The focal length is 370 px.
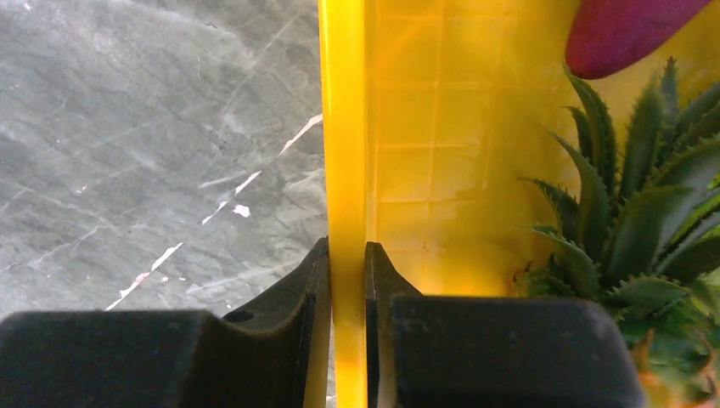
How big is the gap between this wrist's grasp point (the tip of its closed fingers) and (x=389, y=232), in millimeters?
38

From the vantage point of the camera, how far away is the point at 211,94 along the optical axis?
0.521ft

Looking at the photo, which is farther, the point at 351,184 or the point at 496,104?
the point at 496,104

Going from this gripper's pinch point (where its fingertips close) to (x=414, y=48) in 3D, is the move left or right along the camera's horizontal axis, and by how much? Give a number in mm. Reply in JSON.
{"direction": "right", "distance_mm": 26}

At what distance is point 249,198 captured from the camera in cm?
18.0

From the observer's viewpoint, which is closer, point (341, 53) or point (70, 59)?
point (341, 53)

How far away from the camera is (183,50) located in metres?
0.151

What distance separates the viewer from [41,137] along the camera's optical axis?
162mm

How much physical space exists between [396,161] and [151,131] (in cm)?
11.1

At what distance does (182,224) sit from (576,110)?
193 mm

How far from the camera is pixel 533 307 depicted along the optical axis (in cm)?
3.4

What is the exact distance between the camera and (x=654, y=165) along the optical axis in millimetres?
139

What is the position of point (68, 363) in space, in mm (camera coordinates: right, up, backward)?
(-25, -14, -31)

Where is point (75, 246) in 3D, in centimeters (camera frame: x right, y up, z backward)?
(-14.8, -2.2, -18.5)

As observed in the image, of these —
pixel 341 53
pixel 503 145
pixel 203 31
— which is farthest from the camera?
pixel 503 145

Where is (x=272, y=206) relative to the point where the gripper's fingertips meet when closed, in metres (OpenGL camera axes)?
(-0.041, 0.017, -0.032)

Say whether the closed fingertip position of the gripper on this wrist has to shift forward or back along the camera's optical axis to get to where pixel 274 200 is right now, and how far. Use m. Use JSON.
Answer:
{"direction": "forward", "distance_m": 0.031}

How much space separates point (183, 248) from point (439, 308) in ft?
0.608

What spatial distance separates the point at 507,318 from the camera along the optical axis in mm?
33

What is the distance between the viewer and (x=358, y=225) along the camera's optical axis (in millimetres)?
120

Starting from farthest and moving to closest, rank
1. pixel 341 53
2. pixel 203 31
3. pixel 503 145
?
pixel 503 145 > pixel 203 31 > pixel 341 53

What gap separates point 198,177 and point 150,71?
4.9cm

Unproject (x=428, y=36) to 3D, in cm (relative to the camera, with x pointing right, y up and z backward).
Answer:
(2.6, 6.9, -15.2)

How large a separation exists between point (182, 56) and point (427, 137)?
0.110 m

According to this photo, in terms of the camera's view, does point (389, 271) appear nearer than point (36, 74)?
Yes

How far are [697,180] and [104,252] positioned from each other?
0.259 meters

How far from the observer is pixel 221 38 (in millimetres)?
150
